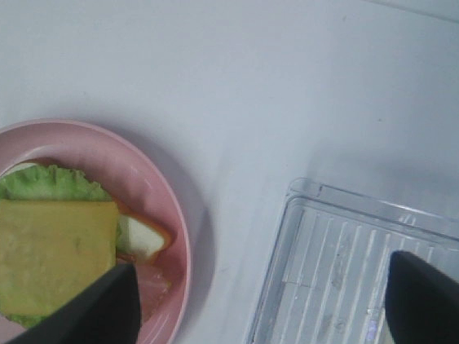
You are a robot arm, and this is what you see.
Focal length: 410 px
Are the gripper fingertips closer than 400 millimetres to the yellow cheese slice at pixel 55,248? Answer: Yes.
